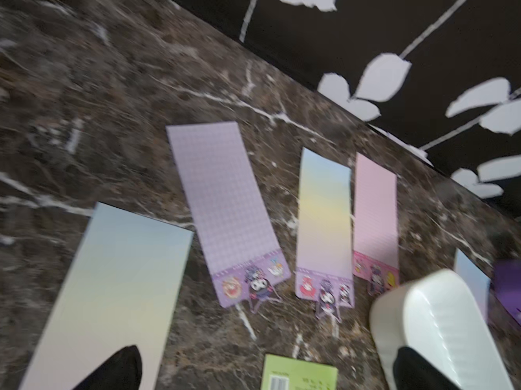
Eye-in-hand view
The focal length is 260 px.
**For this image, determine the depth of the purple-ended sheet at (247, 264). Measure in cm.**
30.8cm

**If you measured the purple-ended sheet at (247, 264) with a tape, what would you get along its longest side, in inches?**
8.6in

